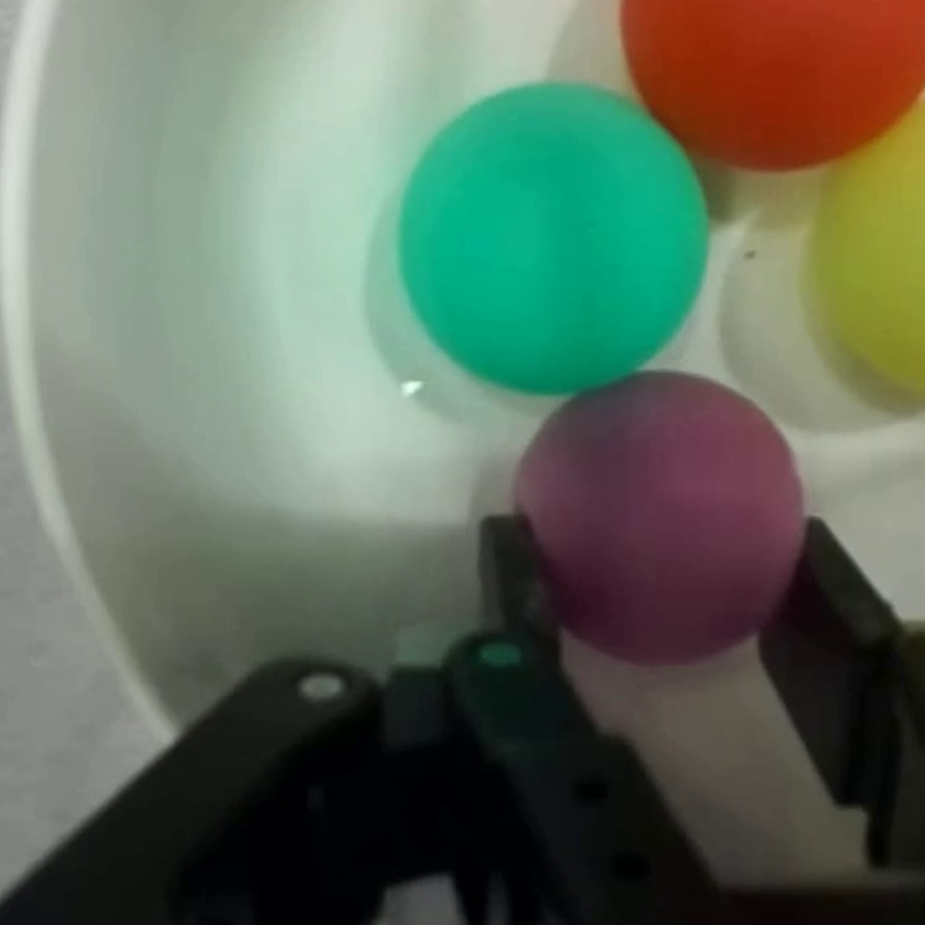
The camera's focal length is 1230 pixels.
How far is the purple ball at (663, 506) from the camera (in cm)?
15.4
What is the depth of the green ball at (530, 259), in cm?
15.5
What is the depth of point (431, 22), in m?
0.166
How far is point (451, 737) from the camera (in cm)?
12.0
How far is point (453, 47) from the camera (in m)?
0.168
